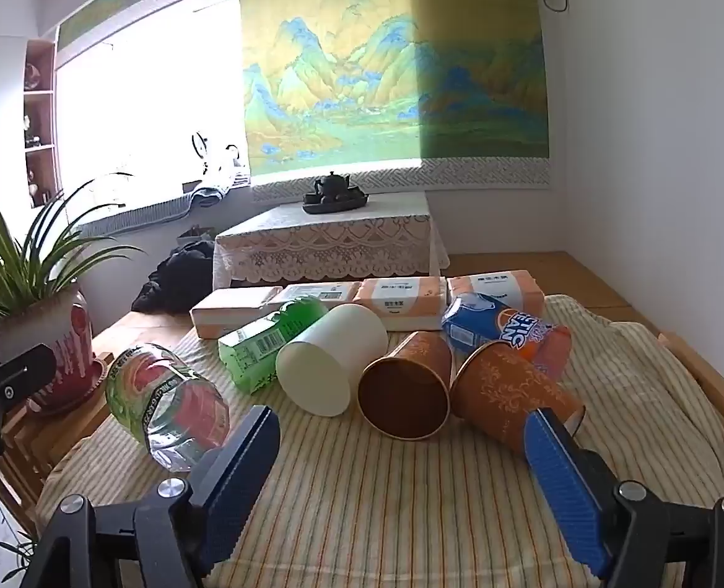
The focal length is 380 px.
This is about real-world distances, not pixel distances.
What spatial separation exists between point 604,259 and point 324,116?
4.637 feet

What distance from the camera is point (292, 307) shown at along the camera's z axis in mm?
417

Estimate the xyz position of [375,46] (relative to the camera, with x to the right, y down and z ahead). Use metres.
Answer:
(0.035, -1.170, 1.534)

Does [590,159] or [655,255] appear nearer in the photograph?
[655,255]

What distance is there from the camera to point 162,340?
1.27m

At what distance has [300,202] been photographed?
5.763ft

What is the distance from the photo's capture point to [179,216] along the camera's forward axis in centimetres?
193.4

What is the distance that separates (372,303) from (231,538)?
39.3cm

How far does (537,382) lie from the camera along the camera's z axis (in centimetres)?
24.4

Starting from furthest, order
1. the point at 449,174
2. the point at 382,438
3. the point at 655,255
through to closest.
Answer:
1. the point at 449,174
2. the point at 655,255
3. the point at 382,438

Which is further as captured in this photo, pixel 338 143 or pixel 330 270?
pixel 338 143

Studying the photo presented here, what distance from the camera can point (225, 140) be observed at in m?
2.39

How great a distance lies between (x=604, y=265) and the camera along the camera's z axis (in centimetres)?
132.9

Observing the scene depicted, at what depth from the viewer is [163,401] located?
247 millimetres

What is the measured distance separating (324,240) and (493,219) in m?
0.98

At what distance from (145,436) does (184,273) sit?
134.8 cm

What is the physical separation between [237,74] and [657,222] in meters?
1.99

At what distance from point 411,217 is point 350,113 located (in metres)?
0.87

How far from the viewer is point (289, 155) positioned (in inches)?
70.49

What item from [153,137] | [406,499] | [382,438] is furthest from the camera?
[153,137]

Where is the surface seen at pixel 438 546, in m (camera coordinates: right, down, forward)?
(0.043, 0.155, 0.194)

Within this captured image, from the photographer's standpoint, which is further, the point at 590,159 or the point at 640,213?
the point at 590,159

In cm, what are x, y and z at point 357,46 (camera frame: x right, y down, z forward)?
(-5.0, -117.8, 154.2)
